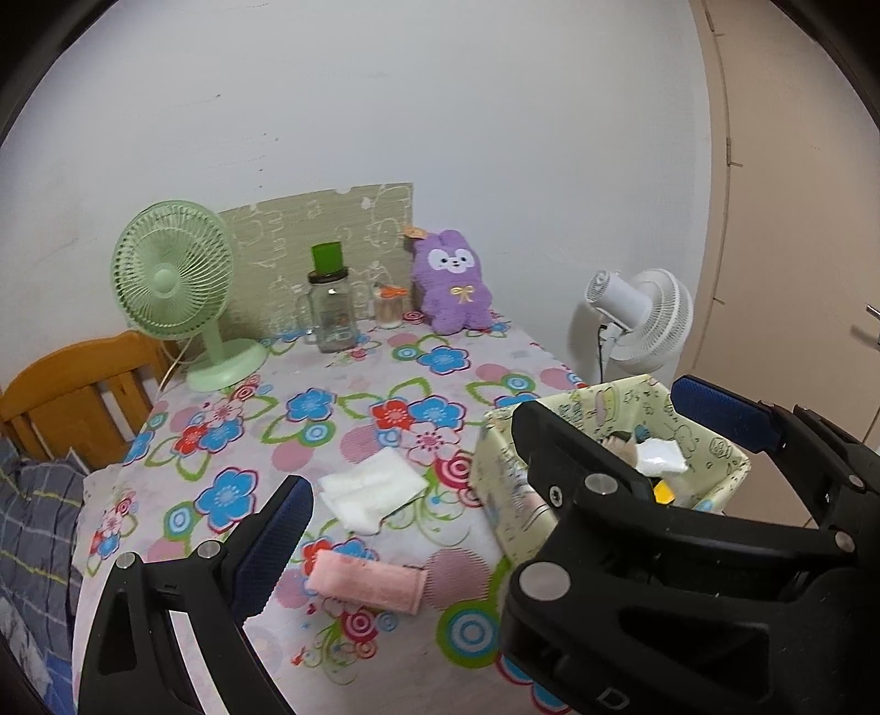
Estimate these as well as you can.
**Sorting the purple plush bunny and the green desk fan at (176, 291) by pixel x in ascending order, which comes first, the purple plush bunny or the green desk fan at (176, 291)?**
the green desk fan

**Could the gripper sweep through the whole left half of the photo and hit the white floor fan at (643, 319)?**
no

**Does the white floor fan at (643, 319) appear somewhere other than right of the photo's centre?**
no

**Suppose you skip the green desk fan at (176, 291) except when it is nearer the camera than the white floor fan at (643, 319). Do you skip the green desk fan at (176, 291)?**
no

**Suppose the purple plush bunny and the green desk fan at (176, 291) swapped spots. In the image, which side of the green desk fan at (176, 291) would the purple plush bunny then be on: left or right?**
left

